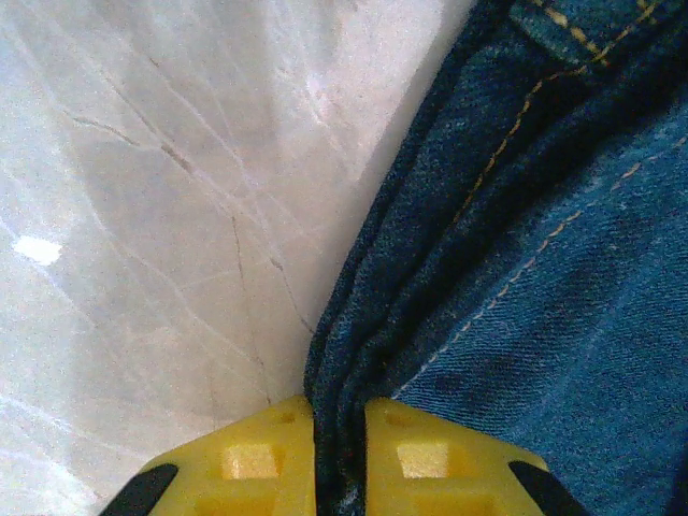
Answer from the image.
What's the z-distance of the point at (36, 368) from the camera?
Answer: 7.3 centimetres.
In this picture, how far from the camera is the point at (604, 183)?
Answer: 7.1 centimetres.
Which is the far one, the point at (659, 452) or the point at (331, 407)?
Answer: The point at (659, 452).
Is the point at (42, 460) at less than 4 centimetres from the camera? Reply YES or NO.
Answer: NO.
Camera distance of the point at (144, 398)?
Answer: 8.2 centimetres.
